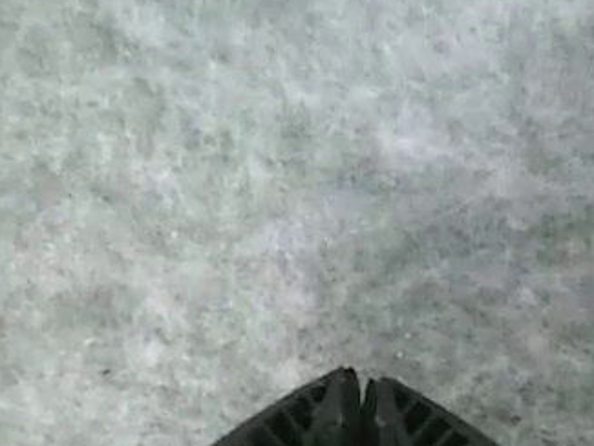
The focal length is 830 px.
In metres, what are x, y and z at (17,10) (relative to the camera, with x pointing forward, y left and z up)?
(0.135, 0.042, 0.032)

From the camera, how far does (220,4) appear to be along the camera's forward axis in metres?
0.133

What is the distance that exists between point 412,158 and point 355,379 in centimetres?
3.6

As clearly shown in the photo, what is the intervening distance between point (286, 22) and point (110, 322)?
5.5 centimetres

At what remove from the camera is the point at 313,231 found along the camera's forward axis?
133 mm

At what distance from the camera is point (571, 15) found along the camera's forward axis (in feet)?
0.422

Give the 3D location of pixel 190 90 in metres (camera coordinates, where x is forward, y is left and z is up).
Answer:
(0.134, 0.016, 0.021)

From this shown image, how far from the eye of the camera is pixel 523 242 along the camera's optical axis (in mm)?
131

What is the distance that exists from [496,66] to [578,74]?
0.013m

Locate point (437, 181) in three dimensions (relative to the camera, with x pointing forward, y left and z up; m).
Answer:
(0.131, -0.022, 0.007)

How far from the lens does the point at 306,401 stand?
11.6 cm

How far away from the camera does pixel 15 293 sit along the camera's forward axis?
138 mm

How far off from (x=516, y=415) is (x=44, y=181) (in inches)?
3.31

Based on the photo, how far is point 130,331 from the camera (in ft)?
0.447

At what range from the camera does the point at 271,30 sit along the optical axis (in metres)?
0.132

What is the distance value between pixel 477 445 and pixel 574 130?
5.5 cm

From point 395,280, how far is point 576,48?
0.047 meters

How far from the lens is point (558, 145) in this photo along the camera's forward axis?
0.130 metres
